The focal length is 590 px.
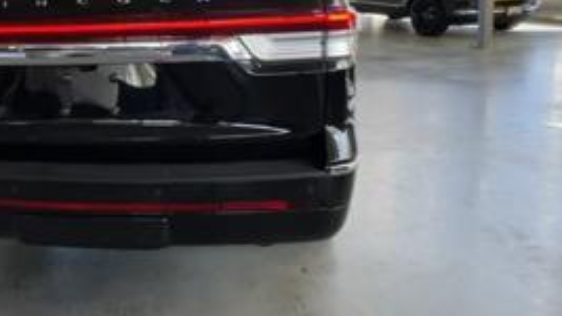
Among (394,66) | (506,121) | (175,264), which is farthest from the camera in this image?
(394,66)

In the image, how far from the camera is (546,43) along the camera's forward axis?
28.1ft

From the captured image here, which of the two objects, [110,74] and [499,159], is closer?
[110,74]

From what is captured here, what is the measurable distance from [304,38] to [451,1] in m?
7.92

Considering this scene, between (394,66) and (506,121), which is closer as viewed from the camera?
(506,121)

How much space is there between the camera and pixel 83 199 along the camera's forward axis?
159 centimetres

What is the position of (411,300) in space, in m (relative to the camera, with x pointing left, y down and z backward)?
(-0.43, 0.48, -2.33)

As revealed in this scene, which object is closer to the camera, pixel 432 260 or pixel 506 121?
pixel 432 260

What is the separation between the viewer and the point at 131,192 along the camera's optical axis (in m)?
1.59

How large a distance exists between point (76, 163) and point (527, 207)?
2.32 meters

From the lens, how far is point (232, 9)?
5.06 feet

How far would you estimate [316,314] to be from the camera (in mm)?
2204

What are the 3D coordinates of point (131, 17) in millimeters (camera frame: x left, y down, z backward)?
(395, -368, -1495)

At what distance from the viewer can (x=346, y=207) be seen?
1.76 metres

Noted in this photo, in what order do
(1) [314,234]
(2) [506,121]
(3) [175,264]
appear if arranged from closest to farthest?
(1) [314,234] < (3) [175,264] < (2) [506,121]

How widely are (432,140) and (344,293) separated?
2103mm

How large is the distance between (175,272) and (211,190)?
0.88 m

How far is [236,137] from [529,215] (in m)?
1.91

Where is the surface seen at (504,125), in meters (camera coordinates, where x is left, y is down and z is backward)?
(-1.51, -0.26, -4.60)

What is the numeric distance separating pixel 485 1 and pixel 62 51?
24.4 feet

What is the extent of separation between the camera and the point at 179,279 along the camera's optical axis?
2343mm

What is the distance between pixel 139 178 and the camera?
1.59 metres

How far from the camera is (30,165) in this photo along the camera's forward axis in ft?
5.31
